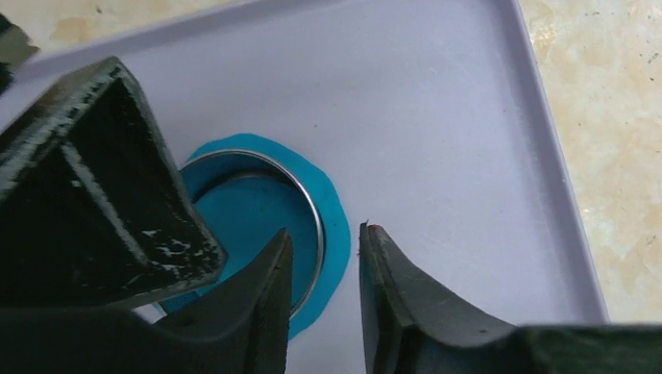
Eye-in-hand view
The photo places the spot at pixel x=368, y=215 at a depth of 202 mm.
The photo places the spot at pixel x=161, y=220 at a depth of 131 mm.
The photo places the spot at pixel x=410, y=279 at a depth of 104 mm.
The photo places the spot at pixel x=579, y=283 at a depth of 192 mm.
